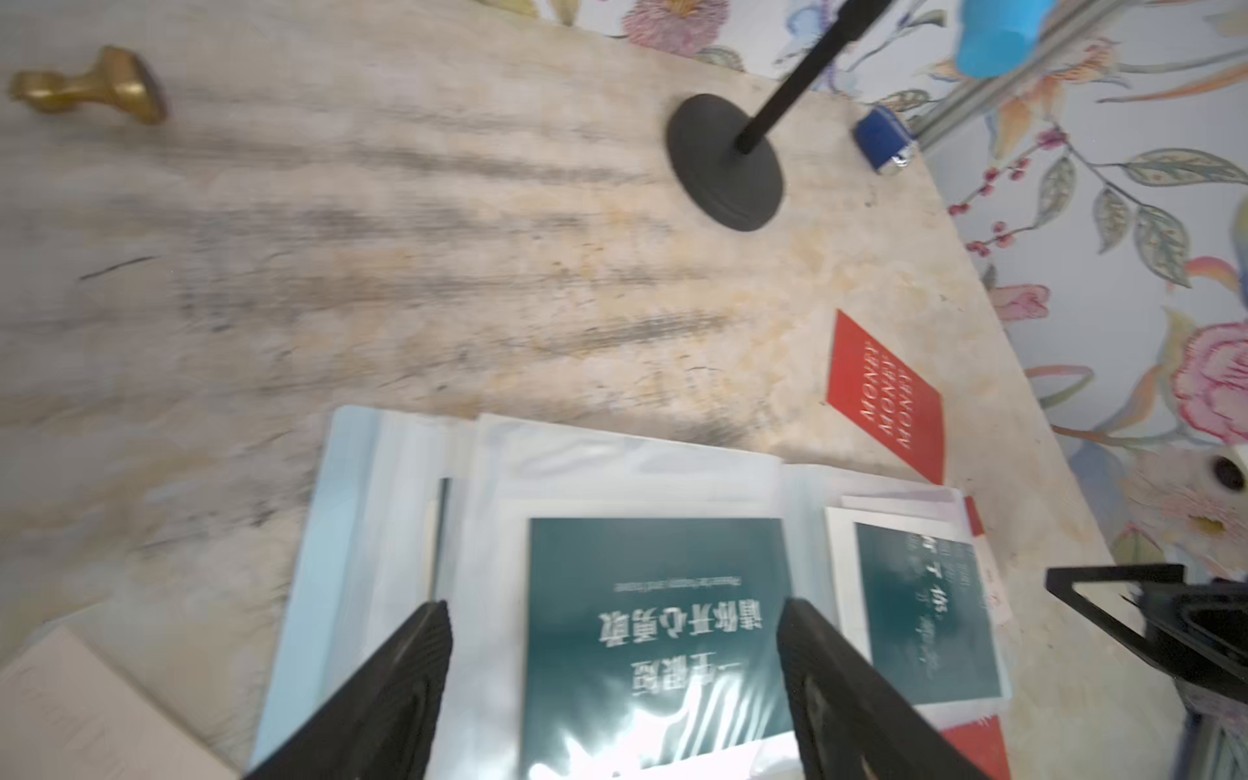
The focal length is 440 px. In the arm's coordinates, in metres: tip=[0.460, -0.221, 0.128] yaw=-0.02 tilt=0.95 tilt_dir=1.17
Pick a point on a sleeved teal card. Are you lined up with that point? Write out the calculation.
Sleeved teal card: pixel (657, 635)
Going straight down, the gripper lands at: (505, 600)
Offset right in the picture: about 0.068 m
Offset up in the picture: about -0.014 m
Picture right, in the arm's axes = (cos(yaw), sin(yaw)) = (cos(-0.02), sin(-0.02)) = (1.000, -0.020)
Picture up, in the arm's axes = (-sin(yaw), cos(yaw)) = (0.020, 1.000)
Move = offset right * picture right + offset up * picture up = 0.068 * (1.000, -0.020) + (-0.014) * (0.020, 1.000) = (0.068, -0.015) m
Goal = tip + move = (0.460, -0.221) + (0.068, -0.015) = (0.528, -0.236) m
Length of the move = sqrt(0.068^2 + (-0.015)^2) = 0.070 m
Lined up (within 0.02 m)? 0.070 >= 0.02, so no
